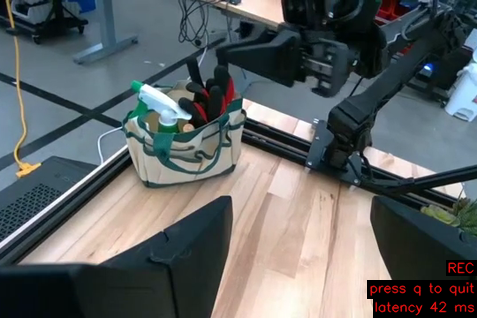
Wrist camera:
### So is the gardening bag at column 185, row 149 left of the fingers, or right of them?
left

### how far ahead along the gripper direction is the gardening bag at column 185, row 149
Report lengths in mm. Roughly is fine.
316

